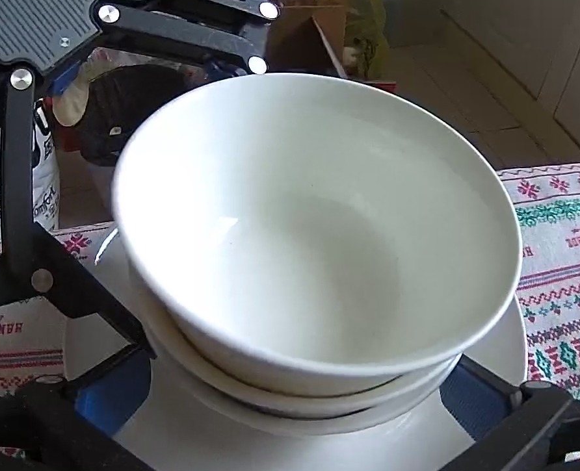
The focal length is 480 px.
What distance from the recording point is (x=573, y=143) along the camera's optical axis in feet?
3.57

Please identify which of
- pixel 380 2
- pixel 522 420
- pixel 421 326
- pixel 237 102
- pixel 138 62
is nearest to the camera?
pixel 522 420

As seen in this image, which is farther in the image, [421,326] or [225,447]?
[225,447]

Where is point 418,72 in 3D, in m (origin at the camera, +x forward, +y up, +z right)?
(1.443, 0.520, 0.406)

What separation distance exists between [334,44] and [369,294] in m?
0.96

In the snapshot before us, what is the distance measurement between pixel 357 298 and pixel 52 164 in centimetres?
83.2

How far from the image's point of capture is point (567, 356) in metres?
0.22

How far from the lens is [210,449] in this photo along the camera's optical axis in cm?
16.8

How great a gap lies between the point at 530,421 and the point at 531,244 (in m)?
0.22

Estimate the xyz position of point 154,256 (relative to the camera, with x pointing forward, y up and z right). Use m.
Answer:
(0.122, -0.005, -0.035)

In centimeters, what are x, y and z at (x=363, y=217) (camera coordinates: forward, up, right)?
(15.4, 0.6, 2.4)

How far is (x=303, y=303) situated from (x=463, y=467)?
0.276ft

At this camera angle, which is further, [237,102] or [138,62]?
[138,62]

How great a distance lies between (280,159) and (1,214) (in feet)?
0.29

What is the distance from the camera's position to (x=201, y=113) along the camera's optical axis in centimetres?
13.9

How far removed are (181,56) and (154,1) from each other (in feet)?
0.08

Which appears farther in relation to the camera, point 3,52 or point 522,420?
point 3,52

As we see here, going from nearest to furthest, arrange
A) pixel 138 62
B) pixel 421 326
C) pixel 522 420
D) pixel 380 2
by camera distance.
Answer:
pixel 522 420, pixel 421 326, pixel 138 62, pixel 380 2

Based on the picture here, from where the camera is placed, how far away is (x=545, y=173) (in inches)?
12.06

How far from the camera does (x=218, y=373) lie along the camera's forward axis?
106 mm

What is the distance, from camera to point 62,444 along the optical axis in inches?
2.68

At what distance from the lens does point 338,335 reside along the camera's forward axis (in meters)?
0.13

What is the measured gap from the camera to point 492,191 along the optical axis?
12.6 cm
